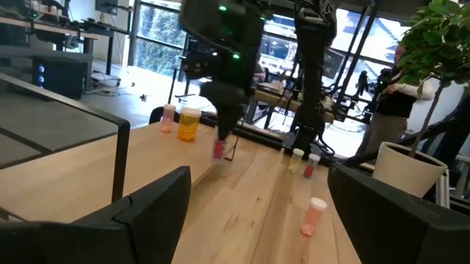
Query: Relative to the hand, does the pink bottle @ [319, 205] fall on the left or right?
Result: Right
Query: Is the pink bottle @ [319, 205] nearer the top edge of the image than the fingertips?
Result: No
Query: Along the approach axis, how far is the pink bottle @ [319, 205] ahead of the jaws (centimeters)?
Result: 22.5 centimeters
